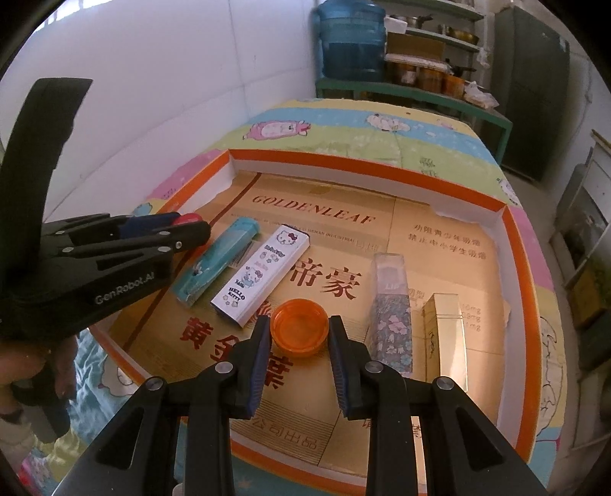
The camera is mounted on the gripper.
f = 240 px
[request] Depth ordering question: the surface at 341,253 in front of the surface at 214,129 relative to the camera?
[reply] yes
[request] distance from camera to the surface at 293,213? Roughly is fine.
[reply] 20 cm
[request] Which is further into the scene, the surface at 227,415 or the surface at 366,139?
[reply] the surface at 366,139
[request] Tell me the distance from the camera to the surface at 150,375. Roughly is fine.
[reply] 11 cm
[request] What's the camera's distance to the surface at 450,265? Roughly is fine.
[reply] 15 cm
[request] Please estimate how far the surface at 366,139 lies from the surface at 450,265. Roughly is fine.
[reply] 24 cm
